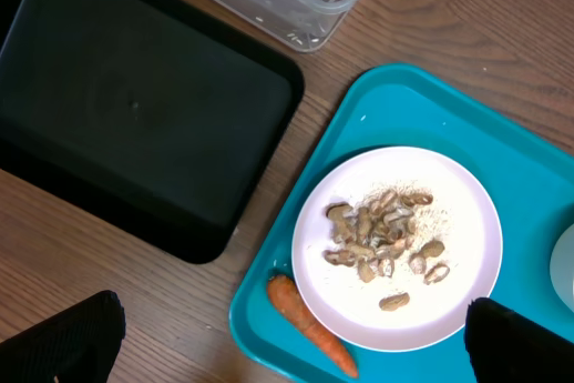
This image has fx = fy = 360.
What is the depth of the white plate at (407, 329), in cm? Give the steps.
Actual size ≈ 18.5 cm
Edges: (329, 329), (462, 168)
Size in the image = √((462 − 329)² + (329 − 168)²) = 209 px
Distance = focal length × actual size ÷ size in the image = 360 × 18.5 ÷ 209 = 31.9 cm
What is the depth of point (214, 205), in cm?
33.0
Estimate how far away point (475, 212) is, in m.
0.320
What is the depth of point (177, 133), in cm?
32.3
